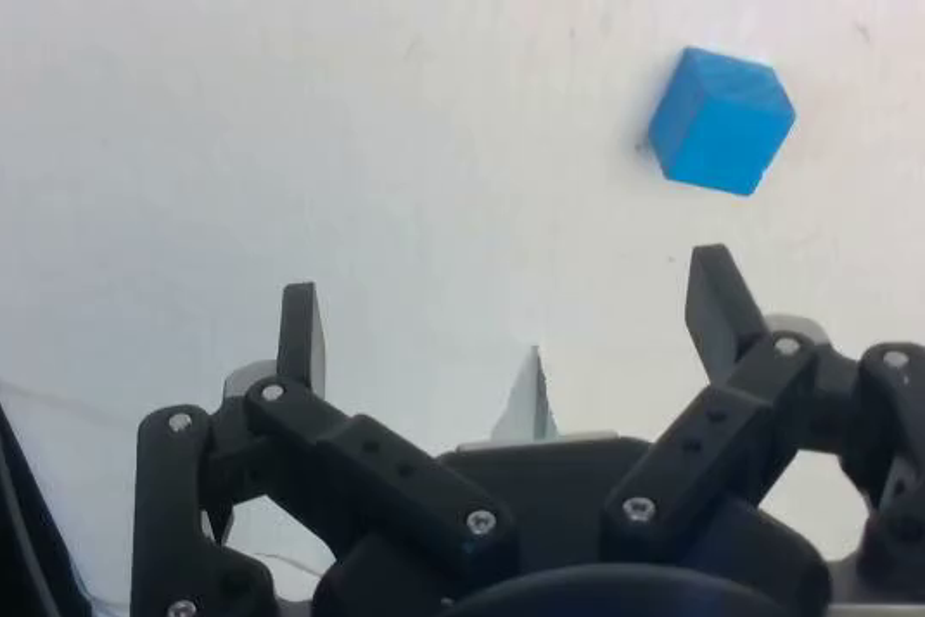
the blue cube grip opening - 7 cm.
